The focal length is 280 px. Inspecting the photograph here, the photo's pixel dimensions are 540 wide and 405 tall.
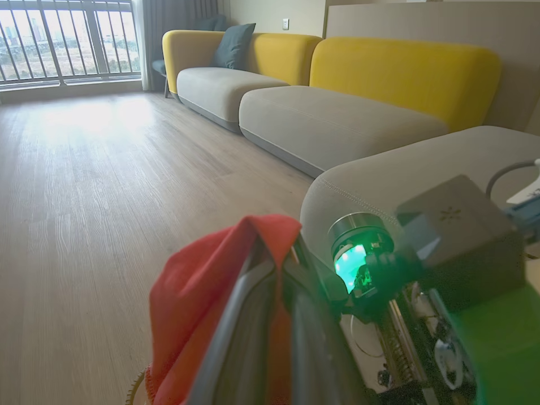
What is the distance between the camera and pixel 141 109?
261.3 cm

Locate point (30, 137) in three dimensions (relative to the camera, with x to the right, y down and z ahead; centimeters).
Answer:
(-168.2, -45.9, 196.4)

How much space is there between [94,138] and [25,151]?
382mm

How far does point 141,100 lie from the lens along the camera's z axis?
292.8 cm

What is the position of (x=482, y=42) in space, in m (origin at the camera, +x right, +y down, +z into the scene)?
(1.200, -0.909, 1.424)

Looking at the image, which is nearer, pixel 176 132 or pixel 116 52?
pixel 176 132

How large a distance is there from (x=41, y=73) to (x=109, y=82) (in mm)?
645

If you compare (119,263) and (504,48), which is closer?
(119,263)

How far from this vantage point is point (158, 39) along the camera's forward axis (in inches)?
126.58

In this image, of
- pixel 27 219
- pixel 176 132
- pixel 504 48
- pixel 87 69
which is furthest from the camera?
pixel 87 69

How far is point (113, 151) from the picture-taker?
5.739ft

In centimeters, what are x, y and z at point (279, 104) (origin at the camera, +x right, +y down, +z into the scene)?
(4.9, -52.8, 147.3)

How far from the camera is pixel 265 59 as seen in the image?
232.5cm

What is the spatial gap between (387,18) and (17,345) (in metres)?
2.456

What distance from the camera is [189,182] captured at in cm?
142.2

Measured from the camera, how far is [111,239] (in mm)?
1046

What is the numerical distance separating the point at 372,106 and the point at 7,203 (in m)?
1.720

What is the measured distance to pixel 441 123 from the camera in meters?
1.232

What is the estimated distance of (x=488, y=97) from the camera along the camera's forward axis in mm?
1395

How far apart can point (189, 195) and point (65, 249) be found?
501mm

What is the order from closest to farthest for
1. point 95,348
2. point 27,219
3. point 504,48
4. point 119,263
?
point 95,348, point 119,263, point 27,219, point 504,48

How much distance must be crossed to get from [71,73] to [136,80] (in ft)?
2.212

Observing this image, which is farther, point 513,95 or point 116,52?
point 116,52
